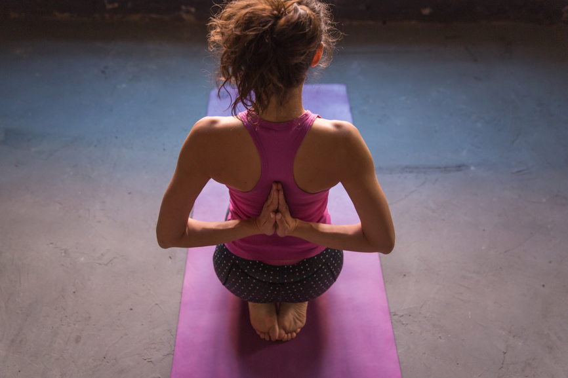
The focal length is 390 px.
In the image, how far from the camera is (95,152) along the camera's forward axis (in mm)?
2379

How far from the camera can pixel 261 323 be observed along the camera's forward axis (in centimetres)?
155

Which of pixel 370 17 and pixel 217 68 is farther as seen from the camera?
pixel 370 17

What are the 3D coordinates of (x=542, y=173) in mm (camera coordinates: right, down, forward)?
(1533, -89, 2311)

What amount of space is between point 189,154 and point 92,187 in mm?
1391

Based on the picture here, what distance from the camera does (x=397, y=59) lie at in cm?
308

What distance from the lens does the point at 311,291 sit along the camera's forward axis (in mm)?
1480

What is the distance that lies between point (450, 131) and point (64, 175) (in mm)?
2397

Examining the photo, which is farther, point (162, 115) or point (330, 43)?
point (162, 115)

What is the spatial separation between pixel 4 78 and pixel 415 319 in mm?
3123

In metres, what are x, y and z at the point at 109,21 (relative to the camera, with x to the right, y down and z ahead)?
(-1.49, -1.43, 3.34)

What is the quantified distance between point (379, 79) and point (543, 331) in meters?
1.93

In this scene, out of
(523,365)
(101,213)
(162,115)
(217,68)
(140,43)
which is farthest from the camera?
(140,43)

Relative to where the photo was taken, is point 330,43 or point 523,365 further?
point 523,365

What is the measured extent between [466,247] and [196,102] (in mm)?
1914

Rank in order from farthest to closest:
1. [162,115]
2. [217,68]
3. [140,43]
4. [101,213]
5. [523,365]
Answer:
1. [140,43]
2. [162,115]
3. [101,213]
4. [523,365]
5. [217,68]

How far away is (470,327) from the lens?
1697mm

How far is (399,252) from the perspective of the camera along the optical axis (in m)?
1.95

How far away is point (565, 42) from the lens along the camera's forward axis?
320 cm

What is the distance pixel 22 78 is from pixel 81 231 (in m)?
1.56

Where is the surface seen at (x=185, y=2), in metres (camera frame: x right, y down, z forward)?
(-0.83, -1.58, 3.29)

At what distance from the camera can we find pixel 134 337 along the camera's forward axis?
1.65 metres

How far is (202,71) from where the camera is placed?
9.64 ft
